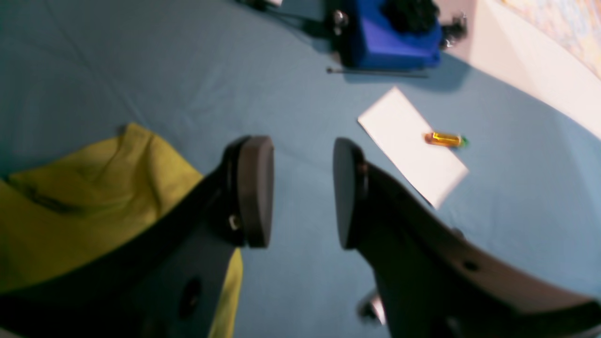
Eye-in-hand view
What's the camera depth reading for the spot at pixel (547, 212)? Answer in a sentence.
It's roughly 34.4cm from the lens.
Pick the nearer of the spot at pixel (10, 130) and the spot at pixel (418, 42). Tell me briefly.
Going with the spot at pixel (10, 130).
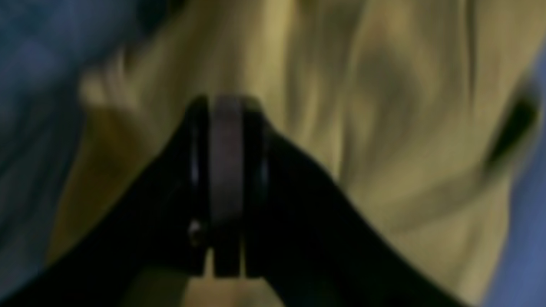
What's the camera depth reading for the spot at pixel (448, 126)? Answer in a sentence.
It's roughly 21.5cm from the lens.
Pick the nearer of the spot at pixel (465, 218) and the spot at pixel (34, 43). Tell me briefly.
Going with the spot at pixel (465, 218).
